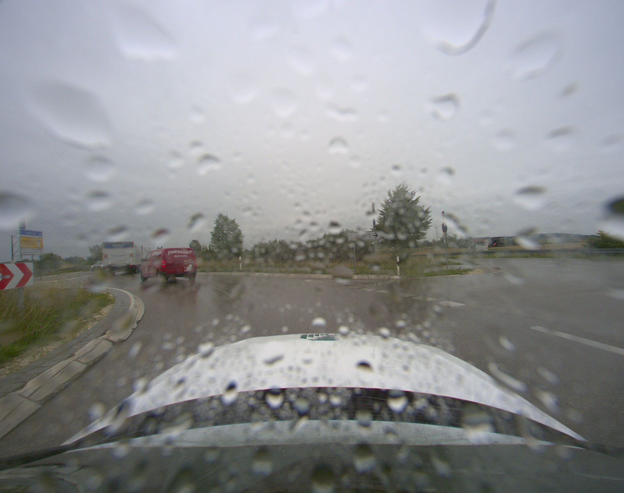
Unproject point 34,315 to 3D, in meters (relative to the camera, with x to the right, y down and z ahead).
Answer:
(-5.39, 1.32, 4.46)

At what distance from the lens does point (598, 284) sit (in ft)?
25.6

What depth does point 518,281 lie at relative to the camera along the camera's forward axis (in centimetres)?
921

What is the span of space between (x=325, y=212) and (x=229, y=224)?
19.3 m

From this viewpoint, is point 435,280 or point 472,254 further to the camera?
point 472,254

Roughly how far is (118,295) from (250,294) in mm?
4213

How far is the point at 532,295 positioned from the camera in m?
6.34

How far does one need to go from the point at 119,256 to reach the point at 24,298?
2289 cm

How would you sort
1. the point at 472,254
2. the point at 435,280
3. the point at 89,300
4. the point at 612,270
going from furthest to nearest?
the point at 472,254
the point at 612,270
the point at 435,280
the point at 89,300

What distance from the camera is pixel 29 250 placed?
19723mm

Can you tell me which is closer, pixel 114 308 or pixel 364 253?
pixel 114 308

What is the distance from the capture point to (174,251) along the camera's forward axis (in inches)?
491

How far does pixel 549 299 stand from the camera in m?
5.89

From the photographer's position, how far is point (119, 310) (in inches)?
221

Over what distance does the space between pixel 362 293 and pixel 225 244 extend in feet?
74.4

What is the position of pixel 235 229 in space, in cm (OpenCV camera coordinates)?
(-979, -192, 2823)

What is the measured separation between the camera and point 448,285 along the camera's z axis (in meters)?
8.76

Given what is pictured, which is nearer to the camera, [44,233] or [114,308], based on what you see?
[114,308]

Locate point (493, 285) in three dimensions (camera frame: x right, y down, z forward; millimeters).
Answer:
(6293, 1417, 8292)

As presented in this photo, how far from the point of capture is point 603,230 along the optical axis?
20.2 m

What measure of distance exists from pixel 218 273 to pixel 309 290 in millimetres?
11122

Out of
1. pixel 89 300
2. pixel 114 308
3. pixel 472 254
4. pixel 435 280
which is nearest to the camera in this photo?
pixel 114 308

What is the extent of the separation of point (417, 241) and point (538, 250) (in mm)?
12844
